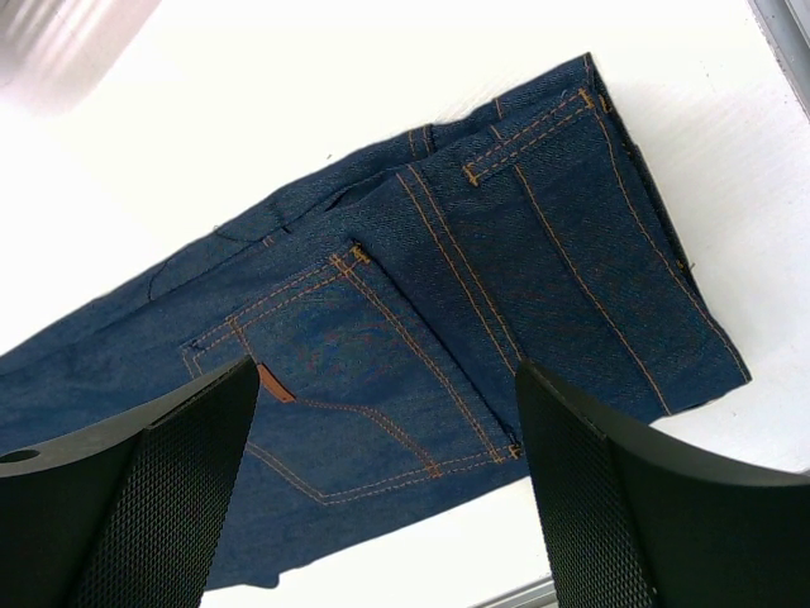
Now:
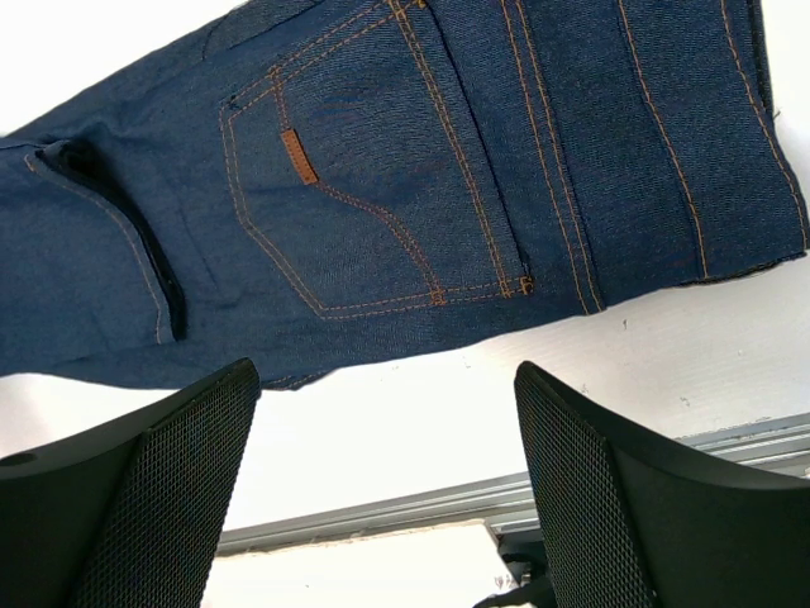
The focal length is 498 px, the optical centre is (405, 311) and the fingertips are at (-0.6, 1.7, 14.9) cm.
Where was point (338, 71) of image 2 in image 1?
[297, 317]
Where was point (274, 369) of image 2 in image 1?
[290, 561]
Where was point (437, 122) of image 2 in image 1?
[401, 342]
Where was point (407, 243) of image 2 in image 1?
[393, 431]
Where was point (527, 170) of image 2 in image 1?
[496, 372]
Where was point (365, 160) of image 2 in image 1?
[339, 379]
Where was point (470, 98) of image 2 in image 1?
[428, 321]
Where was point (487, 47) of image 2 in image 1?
[437, 285]
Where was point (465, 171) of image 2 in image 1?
[436, 373]
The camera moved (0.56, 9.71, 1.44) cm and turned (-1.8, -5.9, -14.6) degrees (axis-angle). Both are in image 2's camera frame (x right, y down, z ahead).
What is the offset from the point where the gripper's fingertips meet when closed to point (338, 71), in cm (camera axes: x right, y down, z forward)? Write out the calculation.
Match in image 1: (297, 317)
Lens distortion: small
Without the rotation = (297, 317) rotated by (1.8, 5.9, 14.6) degrees = (353, 281)
Parallax in y = 281 - 71 = 210 px
Pixels from centre = 281 - 311 = -30 px
Depth = (focal length * move down - pixels from centre * move ahead) / parallax = (498 * 9.71 - (-30) * 1.44) / 210 = (4835.58 - (-43.2)) / 210 = 4878.78 / 210 = 23.2 cm
Right of the camera = (x - centre x) * depth / focal length = (338 - 405) * 23.2 / 498 = -3.1 cm
Down from the camera = (y - centre y) * depth / focal length = (71 - 311) * 23.2 / 498 = -11.2 cm
Offset = (right, down, depth) - fingertips = (-3.1, -11.2, 23.2) - (-0.6, 1.7, 14.9) = (-2.5, -12.9, 8.3) cm
Between the fingers? no
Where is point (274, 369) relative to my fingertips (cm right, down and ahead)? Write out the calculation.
Match in image 1: (290, 561)
Lens distortion: small
Without the rotation = (290, 561) rotated by (1.8, 5.9, 14.6) degrees = (289, 507)
Parallax in y = 507 - 369 = 138 px
Pixels from centre = 507 - 311 = 196 px
Depth = (focal length * move down - pixels from centre * move ahead) / parallax = (498 * 9.71 - 196 * 1.44) / 138 = (4835.58 - 282.24) / 138 = 4553.34 / 138 = 33.0 cm
Right of the camera = (x - centre x) * depth / focal length = (274 - 405) * 33.0 / 498 = -8.7 cm
Down from the camera = (y - centre y) * depth / focal length = (369 - 311) * 33.0 / 498 = 3.8 cm
Offset = (right, down, depth) - fingertips = (-8.7, 3.8, 33.0) - (-0.6, 1.7, 14.9) = (-8.1, 2.1, 18.1) cm
Between the fingers? no
